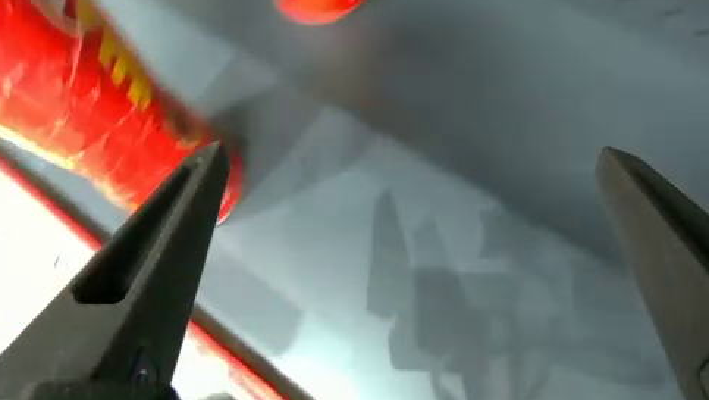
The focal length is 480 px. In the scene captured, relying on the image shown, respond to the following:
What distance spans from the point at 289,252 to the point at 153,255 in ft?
0.626

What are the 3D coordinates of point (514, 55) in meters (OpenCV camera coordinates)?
(0.106, -0.096, 0.310)

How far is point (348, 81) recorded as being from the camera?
0.316 m

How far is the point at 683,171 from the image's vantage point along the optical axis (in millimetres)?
268

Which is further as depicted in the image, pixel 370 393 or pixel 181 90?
pixel 181 90

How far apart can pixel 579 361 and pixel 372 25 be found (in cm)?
24.3

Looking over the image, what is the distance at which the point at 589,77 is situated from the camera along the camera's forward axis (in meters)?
0.298

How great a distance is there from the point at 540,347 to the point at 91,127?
8.98 inches

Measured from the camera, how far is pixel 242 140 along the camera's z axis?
309 millimetres

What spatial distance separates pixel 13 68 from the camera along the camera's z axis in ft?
0.510

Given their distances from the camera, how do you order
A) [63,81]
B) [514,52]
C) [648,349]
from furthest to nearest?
[514,52], [648,349], [63,81]

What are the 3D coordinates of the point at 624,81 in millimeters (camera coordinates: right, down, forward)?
(171, -75, 293)

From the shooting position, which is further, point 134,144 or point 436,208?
point 436,208

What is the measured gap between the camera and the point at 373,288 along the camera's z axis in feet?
0.866

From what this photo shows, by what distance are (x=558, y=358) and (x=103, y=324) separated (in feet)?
0.741

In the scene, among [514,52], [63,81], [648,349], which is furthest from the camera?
[514,52]

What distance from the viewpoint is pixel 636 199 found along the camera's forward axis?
0.330 ft

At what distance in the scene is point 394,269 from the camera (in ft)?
0.874

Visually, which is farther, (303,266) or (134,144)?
(303,266)

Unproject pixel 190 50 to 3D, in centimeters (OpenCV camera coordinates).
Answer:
(-11.5, -10.4, 33.8)

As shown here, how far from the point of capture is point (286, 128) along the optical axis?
1.012 feet

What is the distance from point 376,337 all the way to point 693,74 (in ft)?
0.837

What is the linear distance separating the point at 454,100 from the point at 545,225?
9.6 cm
